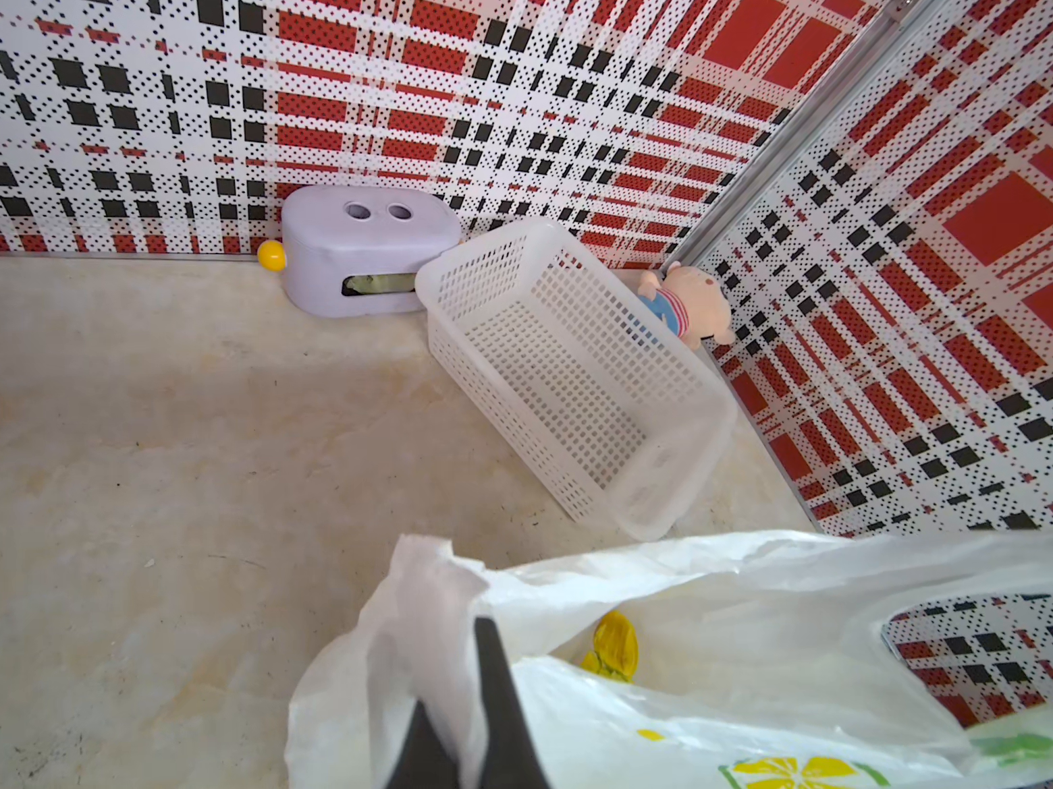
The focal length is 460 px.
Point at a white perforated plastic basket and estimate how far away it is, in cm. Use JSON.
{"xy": [598, 395], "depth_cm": 62.6}
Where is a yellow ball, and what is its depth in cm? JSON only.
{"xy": [269, 251], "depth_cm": 48.5}
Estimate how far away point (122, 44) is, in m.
0.377
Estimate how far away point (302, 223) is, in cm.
46.1
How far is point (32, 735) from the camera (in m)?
0.301
